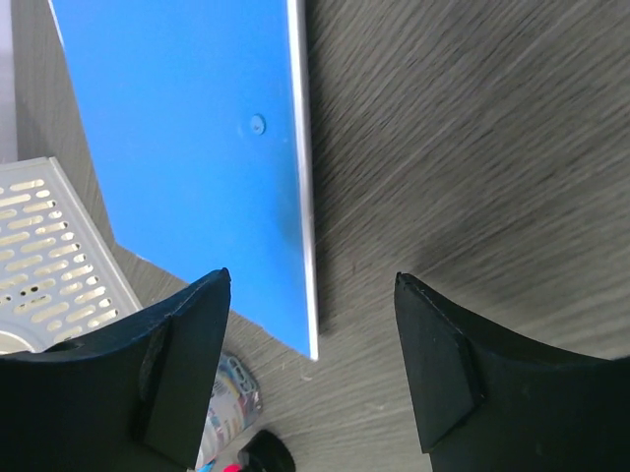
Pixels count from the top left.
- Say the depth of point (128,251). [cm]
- Approx. 33.9 cm
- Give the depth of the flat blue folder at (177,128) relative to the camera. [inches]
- Approx. 8.2 in
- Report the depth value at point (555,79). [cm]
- Approx. 10.4 cm
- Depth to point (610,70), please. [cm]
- Approx. 9.7 cm
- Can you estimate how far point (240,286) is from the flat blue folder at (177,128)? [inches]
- Approx. 3.7 in
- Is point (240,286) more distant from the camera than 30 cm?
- No
